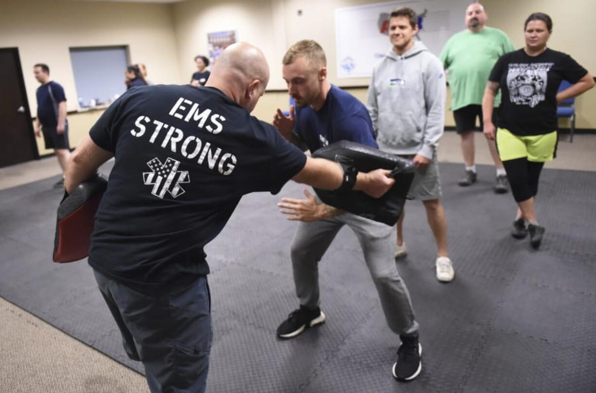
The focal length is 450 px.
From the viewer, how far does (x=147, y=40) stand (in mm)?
9336

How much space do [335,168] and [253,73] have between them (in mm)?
384

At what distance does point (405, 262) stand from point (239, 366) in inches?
54.6

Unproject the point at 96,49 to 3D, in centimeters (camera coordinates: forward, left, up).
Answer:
(859, 384, 280)

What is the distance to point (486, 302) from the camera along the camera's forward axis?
2.45 m

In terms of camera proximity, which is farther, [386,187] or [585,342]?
[585,342]

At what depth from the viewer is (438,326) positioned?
2.27m

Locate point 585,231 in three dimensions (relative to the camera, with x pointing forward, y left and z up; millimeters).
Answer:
(3240, -2069, -252)

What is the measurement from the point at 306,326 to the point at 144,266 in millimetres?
1288

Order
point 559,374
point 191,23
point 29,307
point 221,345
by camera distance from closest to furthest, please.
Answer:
point 559,374 → point 221,345 → point 29,307 → point 191,23

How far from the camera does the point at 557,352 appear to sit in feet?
6.60

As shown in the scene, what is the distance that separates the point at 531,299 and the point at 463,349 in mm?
634

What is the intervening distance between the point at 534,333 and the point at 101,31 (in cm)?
881

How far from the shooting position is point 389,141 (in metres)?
2.70

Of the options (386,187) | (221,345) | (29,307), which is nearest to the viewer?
(386,187)

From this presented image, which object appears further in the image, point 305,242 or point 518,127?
point 518,127

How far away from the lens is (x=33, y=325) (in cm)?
255

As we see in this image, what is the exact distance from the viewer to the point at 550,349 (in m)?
2.04

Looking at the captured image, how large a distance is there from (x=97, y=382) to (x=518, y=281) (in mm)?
2303

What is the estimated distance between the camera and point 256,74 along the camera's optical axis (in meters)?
1.31

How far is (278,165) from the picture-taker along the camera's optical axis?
49.4 inches

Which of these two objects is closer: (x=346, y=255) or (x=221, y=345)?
(x=221, y=345)

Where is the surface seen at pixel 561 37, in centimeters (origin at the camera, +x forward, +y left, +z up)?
(609, -356, 215)
